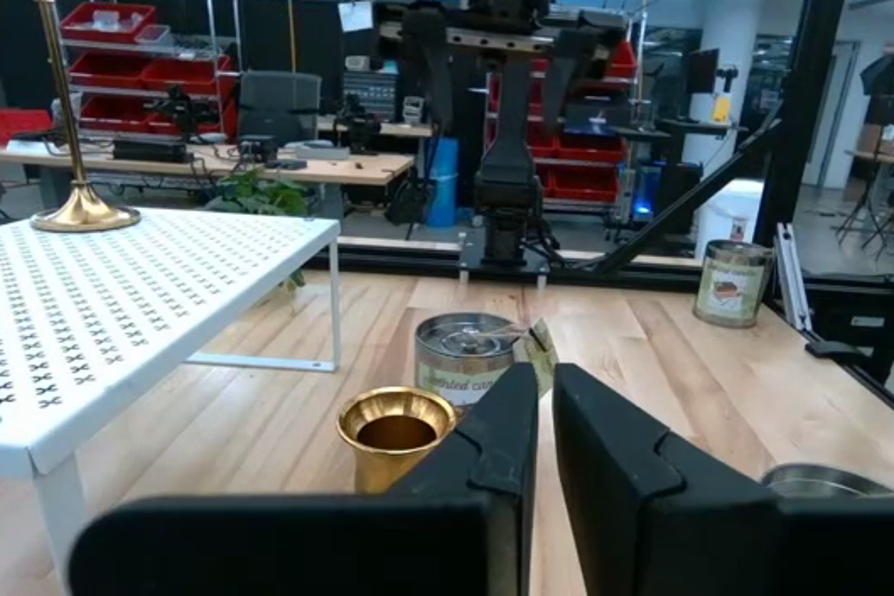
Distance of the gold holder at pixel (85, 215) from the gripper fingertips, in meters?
0.422
